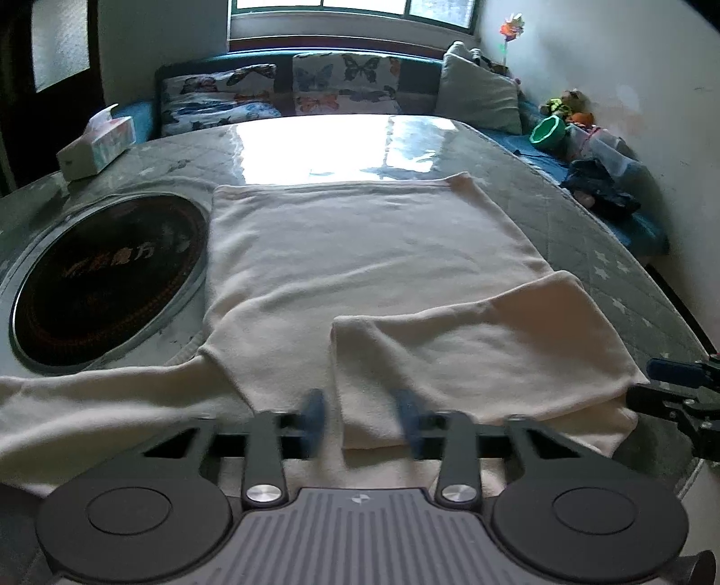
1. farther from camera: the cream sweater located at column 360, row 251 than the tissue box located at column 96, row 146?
no
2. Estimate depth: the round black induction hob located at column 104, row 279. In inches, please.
8.9 inches
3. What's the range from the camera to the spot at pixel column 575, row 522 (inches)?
1.7 inches
